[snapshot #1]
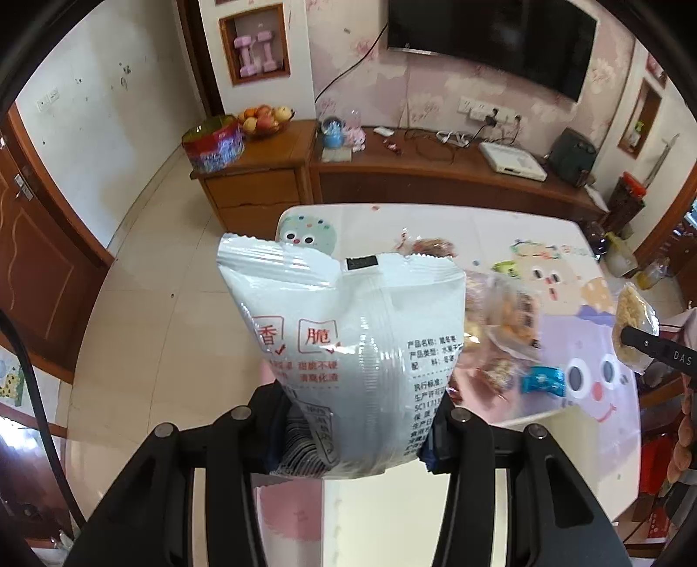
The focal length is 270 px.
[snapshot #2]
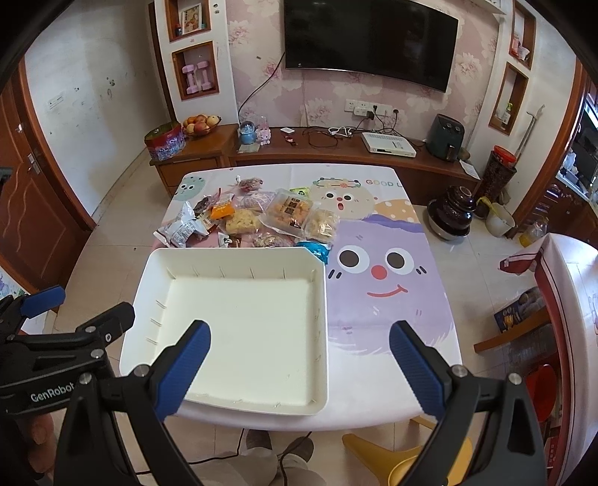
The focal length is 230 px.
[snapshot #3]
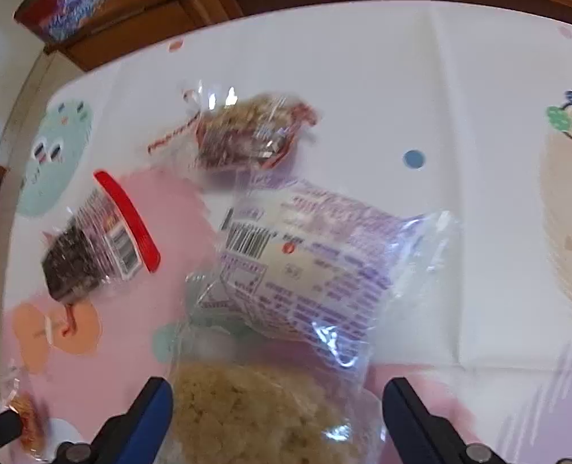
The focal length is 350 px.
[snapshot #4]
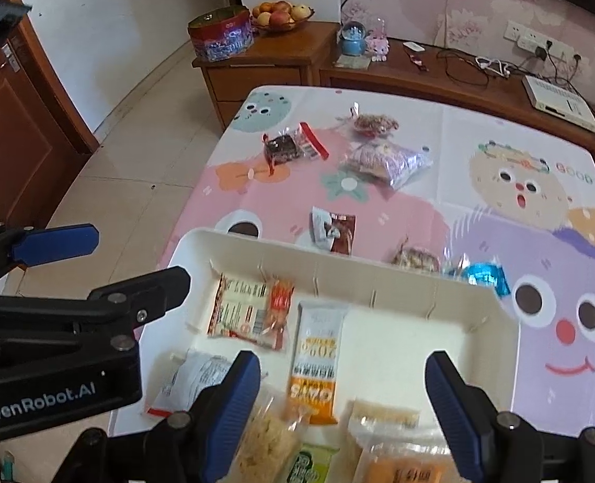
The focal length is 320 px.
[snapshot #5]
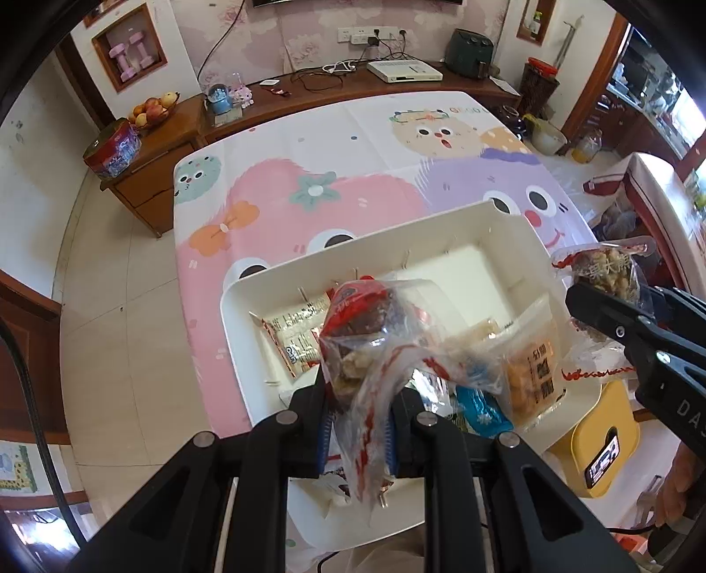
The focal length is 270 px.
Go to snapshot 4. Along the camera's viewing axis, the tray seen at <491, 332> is 24.8 centimetres out.
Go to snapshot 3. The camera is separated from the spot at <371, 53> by 18.7 centimetres.
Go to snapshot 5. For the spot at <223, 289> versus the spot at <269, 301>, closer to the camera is the spot at <269, 301>.
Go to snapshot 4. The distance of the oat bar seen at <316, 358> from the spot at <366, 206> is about 19.8 centimetres.
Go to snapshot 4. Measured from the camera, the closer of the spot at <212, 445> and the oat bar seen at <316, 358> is the spot at <212, 445>.
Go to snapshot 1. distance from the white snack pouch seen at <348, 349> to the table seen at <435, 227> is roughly 42.0 centimetres
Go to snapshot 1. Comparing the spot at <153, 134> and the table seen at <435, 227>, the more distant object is the spot at <153, 134>.
